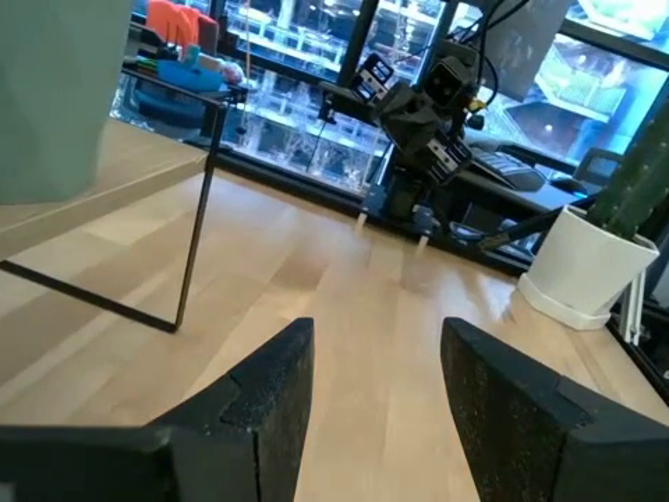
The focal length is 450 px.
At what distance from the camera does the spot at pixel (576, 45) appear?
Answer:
Roughly 307.9 cm
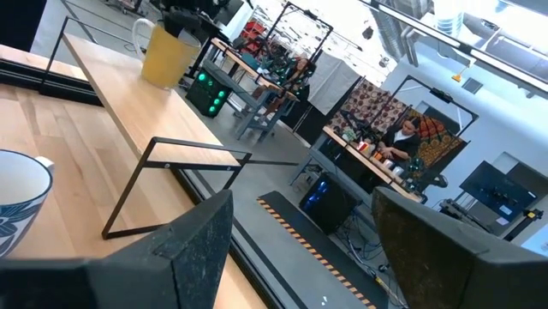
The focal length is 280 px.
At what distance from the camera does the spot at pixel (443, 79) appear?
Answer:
Roughly 439.0 cm
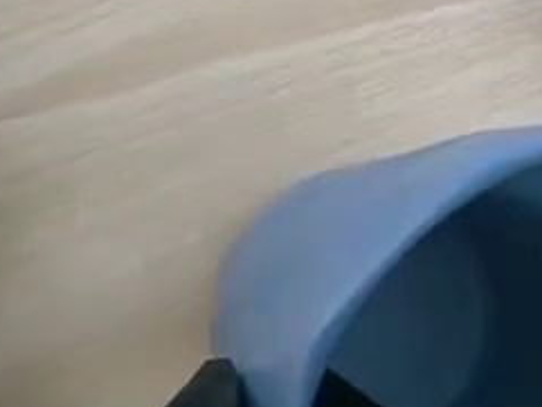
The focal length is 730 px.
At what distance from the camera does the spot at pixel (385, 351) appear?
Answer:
Roughly 17.3 cm
